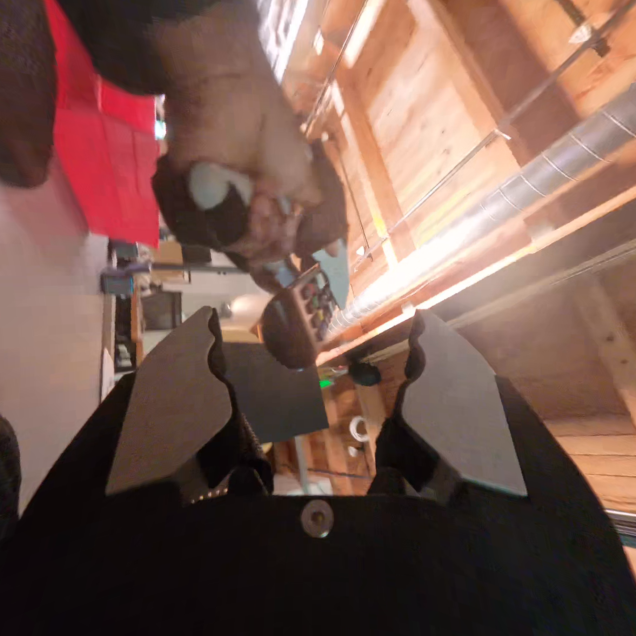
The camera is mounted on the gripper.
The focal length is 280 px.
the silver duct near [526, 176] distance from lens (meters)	1.60
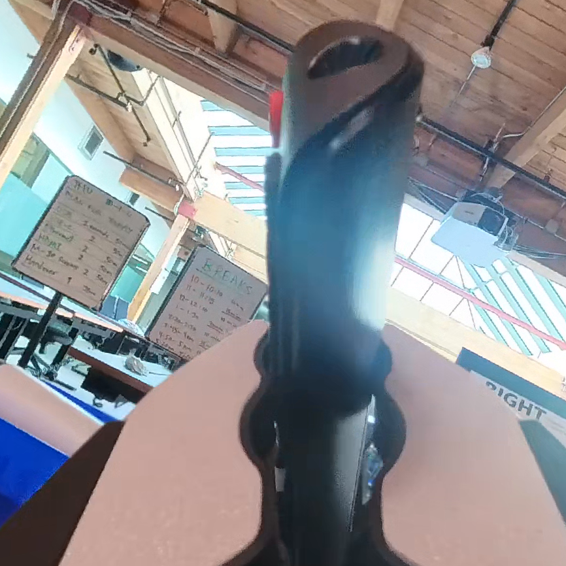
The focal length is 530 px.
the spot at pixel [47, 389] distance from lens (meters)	0.55
